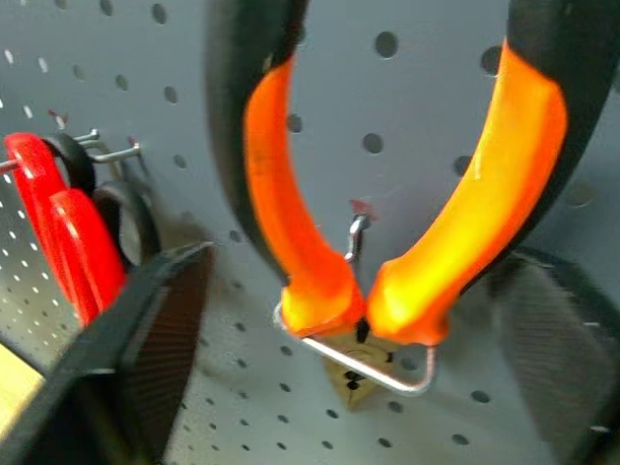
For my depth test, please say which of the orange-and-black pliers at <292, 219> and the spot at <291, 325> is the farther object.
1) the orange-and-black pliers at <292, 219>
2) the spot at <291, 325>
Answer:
2
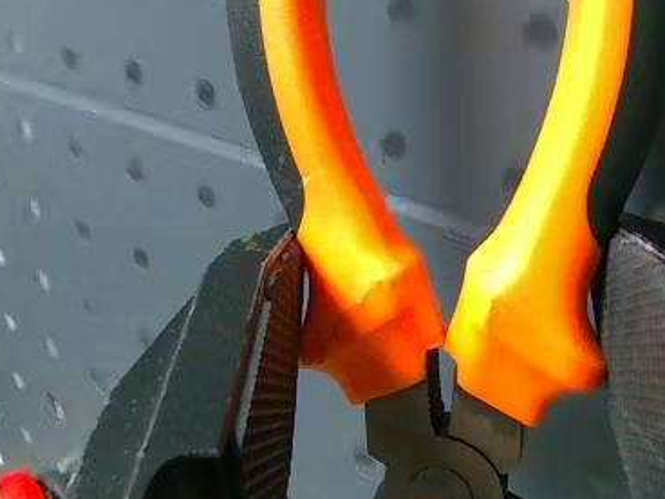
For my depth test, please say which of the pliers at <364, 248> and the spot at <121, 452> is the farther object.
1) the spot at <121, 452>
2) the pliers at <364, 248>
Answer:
2
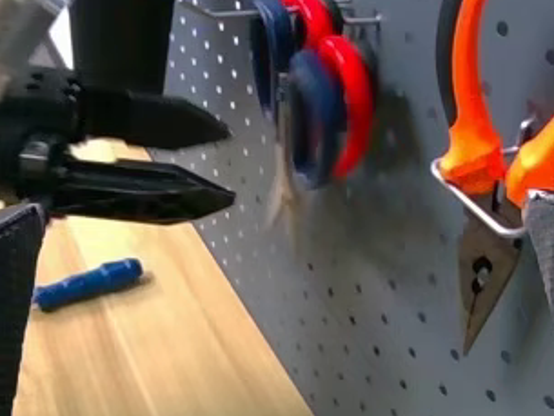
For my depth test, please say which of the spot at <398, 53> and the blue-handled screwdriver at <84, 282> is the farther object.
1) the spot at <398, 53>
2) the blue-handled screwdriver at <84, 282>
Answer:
2
